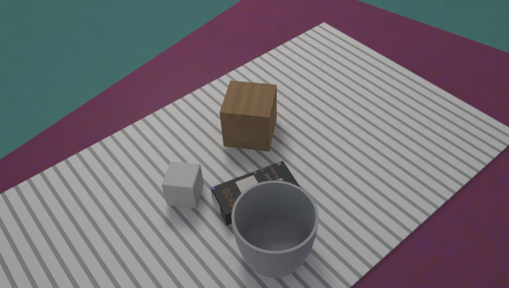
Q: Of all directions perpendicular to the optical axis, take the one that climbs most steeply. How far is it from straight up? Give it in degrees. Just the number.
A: 47
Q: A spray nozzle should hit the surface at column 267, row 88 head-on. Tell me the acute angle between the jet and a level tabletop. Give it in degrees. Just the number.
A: 90
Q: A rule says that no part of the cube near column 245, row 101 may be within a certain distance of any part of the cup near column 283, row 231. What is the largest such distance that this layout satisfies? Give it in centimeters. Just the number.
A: 8.4
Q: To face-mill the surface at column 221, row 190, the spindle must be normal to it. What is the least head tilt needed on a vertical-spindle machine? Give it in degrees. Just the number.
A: 0
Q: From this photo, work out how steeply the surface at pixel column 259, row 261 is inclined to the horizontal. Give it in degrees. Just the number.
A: 86
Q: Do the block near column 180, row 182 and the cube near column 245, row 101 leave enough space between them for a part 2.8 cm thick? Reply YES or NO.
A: YES
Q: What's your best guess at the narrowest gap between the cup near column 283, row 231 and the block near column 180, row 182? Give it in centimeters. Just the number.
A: 5.3
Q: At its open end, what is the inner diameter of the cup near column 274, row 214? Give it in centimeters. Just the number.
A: 6.8
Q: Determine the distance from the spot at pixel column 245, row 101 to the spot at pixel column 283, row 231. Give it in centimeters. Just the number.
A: 14.3
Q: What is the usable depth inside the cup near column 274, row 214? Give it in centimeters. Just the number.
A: 4.8
